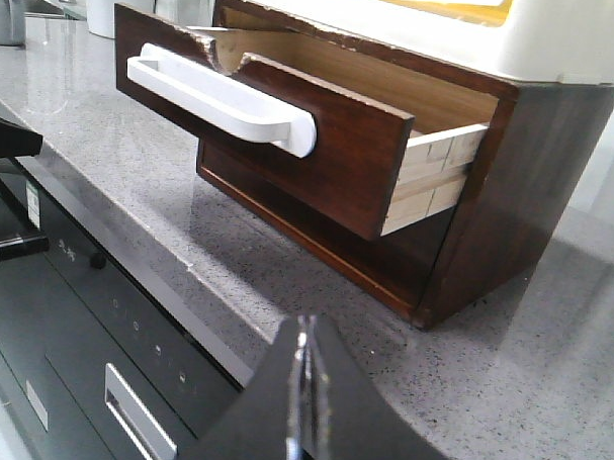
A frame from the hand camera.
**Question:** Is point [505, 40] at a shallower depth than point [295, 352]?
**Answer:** No.

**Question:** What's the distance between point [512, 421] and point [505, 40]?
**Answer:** The distance is about 26.1cm.

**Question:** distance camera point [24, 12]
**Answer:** Roughly 95.7cm from the viewpoint.

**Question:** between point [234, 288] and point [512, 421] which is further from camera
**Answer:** Probably point [234, 288].

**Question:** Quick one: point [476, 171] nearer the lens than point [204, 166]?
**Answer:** Yes.

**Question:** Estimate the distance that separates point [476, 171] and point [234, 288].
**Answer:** It's about 21.7cm.

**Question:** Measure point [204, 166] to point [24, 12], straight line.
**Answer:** About 64.6cm apart.

